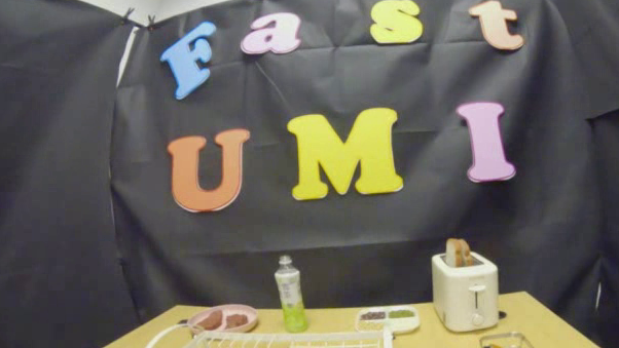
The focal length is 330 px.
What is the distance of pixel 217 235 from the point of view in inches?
42.89

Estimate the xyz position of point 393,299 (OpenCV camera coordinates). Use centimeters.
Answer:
(25.4, 45.7, 96.0)

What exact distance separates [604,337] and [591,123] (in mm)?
908

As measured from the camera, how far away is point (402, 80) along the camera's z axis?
1.093m

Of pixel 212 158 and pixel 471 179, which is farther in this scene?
pixel 212 158

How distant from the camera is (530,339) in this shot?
0.472 meters

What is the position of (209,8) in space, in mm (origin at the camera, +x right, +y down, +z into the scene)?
(-520, -870, 1275)

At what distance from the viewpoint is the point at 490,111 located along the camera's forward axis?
0.990m

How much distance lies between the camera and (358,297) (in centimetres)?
98.5

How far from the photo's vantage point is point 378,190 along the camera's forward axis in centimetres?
104.0

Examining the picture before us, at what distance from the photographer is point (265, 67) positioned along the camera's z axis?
1.176 m

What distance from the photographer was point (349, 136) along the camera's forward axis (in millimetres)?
1091

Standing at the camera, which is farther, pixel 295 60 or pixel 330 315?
pixel 295 60

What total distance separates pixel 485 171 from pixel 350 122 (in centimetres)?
48.5

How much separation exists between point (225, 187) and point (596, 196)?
128.7cm

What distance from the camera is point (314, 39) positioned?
3.856 feet

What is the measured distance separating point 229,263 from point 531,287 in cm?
103.5

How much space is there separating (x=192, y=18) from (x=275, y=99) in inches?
27.46

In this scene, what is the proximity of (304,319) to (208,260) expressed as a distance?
1.532ft

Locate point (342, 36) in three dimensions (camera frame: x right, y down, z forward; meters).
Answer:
(0.087, -0.603, 1.159)

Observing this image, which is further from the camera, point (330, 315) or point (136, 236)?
point (136, 236)
